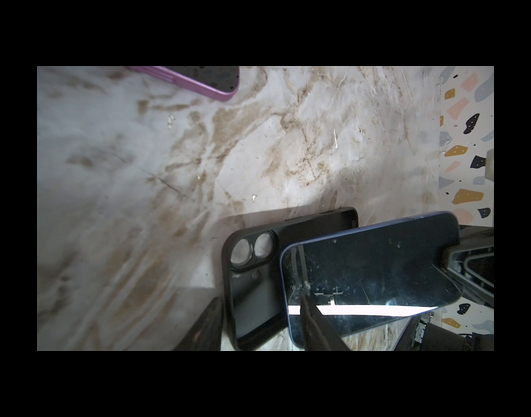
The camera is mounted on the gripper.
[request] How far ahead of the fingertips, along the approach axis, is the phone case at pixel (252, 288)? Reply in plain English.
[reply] 1.5 centimetres in the pointing direction.
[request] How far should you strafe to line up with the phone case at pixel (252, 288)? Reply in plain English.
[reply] Roughly 0.6 centimetres to the left.
